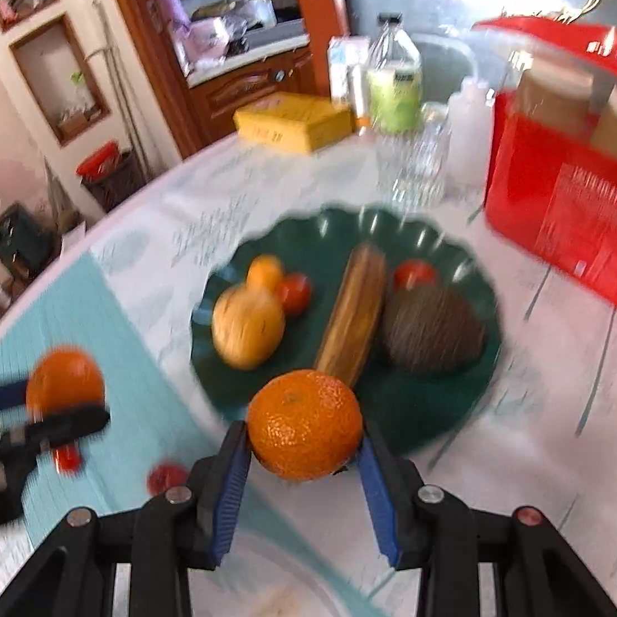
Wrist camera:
Q: Could you tell me whether the smaller orange seen at [303, 420] would fit into a gap 0.02 meters wide? Reply YES or NO.
A: NO.
Q: In the real world, how wide is the yellow fruit seen at [247, 317]? Roughly is fine.
A: 0.05 meters.
Q: Would you say the yellow fruit seen at [247, 317] or the smaller orange seen at [303, 420] is farther from the camera?
A: The yellow fruit.
Q: How far apart, point to point, are the avocado seen at [433, 330] and the yellow fruit seen at [247, 317]? Roughly is fine.
A: 0.12 meters.
